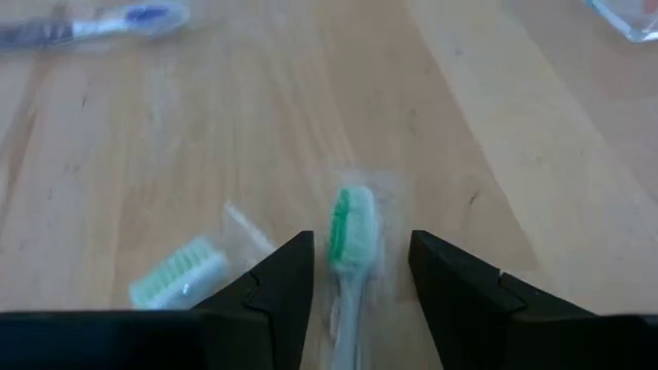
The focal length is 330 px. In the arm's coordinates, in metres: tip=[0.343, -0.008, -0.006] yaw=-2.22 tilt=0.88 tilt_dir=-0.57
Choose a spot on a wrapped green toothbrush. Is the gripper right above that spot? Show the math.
Wrapped green toothbrush: at (348, 247)
Where the gripper would land: (362, 243)
Error right in the image ~ -0.005 m
Error up in the image ~ -0.004 m
Image right, in the arm's axes = (cos(yaw), sin(yaw)) = (cos(-2.22), sin(-2.22)) = (-0.605, -0.797)
Image up, in the arm's axes = (-sin(yaw), cos(yaw)) = (0.797, -0.605)
Move = error right * image right + error up * image up = -0.005 * (-0.605, -0.797) + (-0.004) * (0.797, -0.605) = (0.000, 0.006) m
Goal = tip + move = (0.343, -0.008) + (0.000, 0.006) = (0.343, -0.002) m
Distance to move = sqrt(0.000**2 + 0.006**2) = 0.006 m
Lined up (within 0.02 m)? 0.006 < 0.02, so yes
